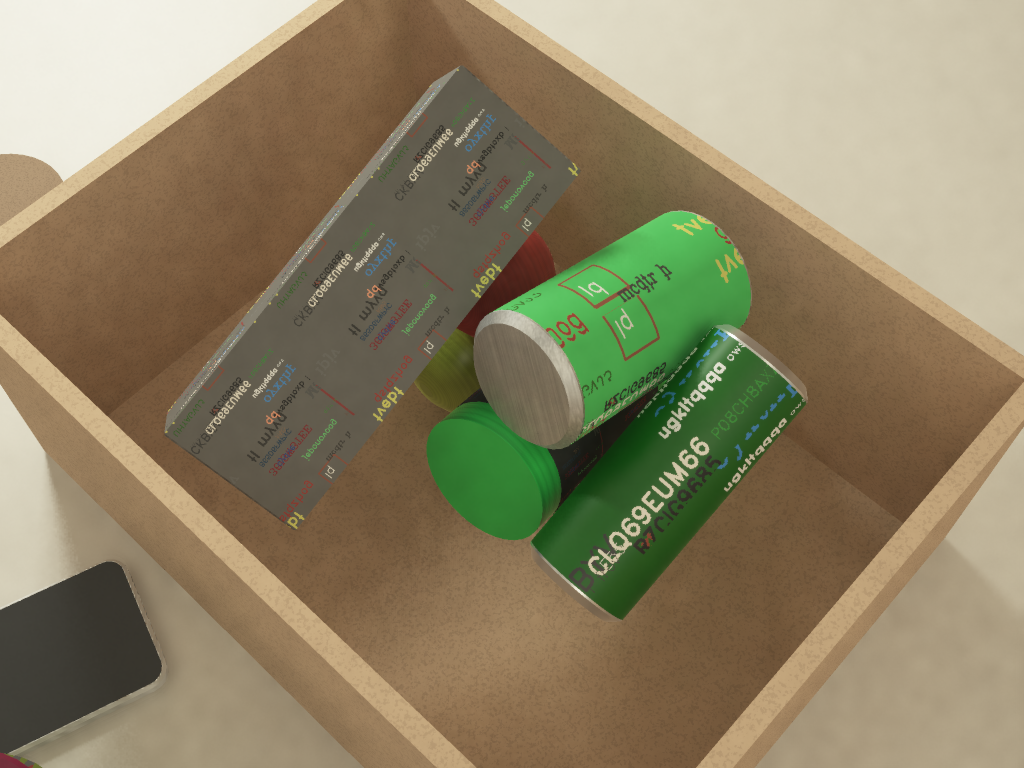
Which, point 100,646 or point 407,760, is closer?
point 407,760

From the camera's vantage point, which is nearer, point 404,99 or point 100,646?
point 100,646

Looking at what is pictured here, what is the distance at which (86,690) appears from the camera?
660mm

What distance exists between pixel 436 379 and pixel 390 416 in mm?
57

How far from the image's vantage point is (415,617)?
26.99 inches

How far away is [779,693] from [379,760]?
191 millimetres

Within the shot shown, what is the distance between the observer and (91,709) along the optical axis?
656 millimetres

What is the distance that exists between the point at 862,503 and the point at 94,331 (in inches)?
16.63

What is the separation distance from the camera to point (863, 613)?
522 mm

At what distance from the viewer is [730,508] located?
71.7 centimetres

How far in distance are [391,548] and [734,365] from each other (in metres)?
0.238

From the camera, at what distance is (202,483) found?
724 mm

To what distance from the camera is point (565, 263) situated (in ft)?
2.596

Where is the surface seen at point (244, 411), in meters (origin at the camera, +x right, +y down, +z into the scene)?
(-0.114, 0.012, 0.562)

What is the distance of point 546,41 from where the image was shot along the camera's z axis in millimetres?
665

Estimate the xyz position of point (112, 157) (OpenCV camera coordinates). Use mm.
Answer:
(-190, -108, 626)
